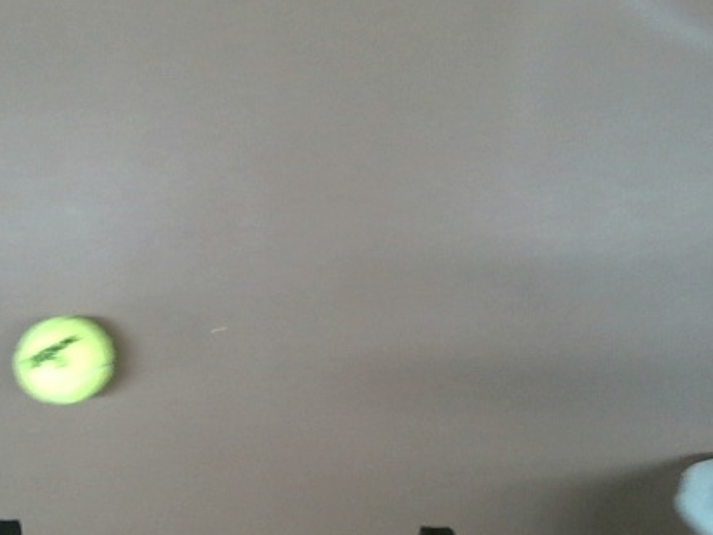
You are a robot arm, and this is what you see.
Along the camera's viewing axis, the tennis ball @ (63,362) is 50.7 centimeters out.
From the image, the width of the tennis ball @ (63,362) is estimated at 7.5 centimeters.
